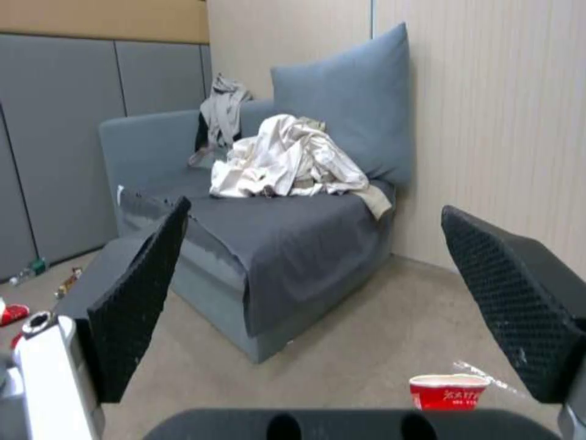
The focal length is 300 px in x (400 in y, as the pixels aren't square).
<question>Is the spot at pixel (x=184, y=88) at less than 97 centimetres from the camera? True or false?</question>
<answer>false</answer>
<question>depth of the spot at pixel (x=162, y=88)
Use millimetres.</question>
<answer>Somewhere near 1840 millimetres.</answer>
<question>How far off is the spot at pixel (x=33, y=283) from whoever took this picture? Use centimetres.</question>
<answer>It's about 143.4 centimetres away.</answer>
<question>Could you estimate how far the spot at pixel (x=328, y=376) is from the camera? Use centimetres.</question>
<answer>Looks like 76.6 centimetres.</answer>
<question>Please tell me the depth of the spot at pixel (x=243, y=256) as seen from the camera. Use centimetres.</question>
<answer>The depth is 71.6 centimetres.</answer>
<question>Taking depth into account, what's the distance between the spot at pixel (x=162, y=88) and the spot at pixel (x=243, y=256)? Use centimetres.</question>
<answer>149.0 centimetres</answer>
